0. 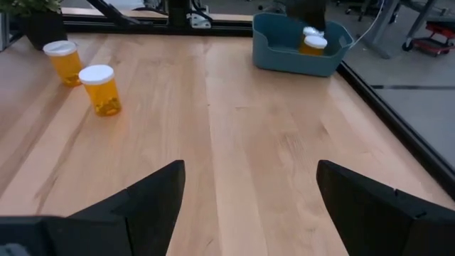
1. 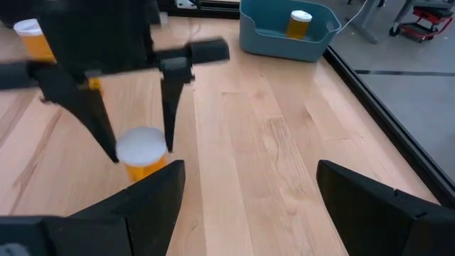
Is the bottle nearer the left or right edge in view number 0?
right
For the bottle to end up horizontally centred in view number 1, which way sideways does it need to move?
left
